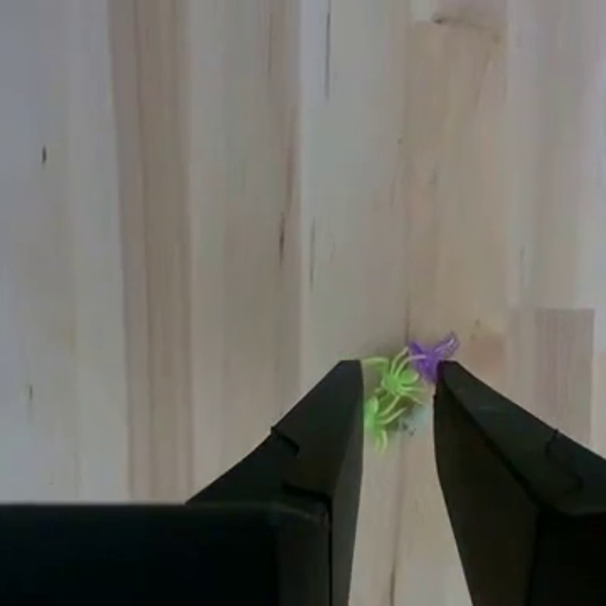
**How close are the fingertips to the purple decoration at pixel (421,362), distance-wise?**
About 126 millimeters

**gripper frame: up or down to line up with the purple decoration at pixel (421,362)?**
Down

